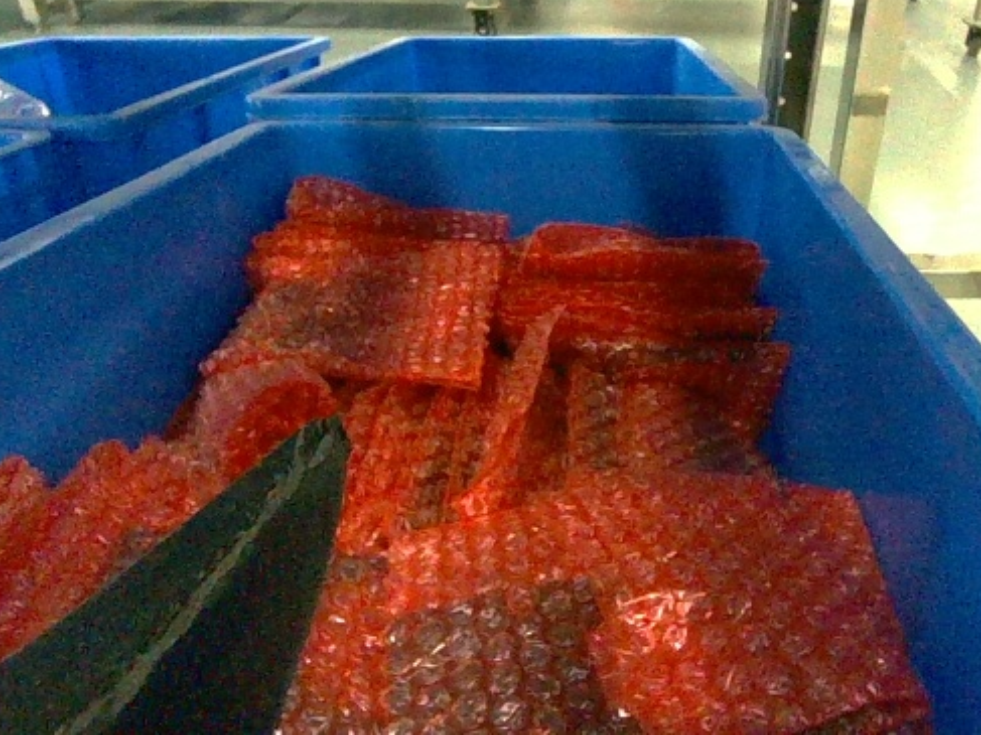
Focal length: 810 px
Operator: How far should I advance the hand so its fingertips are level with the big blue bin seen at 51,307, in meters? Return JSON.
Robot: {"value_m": 0.185}
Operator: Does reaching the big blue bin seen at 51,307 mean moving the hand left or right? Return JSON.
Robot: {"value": "left"}
